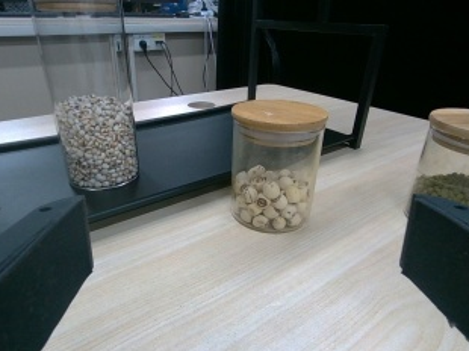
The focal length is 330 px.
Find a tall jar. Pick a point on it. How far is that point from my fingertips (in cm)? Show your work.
Where the fingertips would meet: at (247, 203), depth ≈ 11.4 cm
Tall jar: at (77, 26), depth ≈ 24.1 cm
Ahead = object depth - fingertip depth = 24.1 - 11.4 = 12.7 cm
Right of the fingertips ≈ -11.4 cm
Down from the fingertips ≈ -12.2 cm
Total distance = √(ahead² + right² + down²) = √(12.7² + (-11.4)² + (-12.2)²) = 21.0 cm
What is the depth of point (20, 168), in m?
0.339
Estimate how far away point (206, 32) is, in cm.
223.3
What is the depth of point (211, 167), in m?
0.353
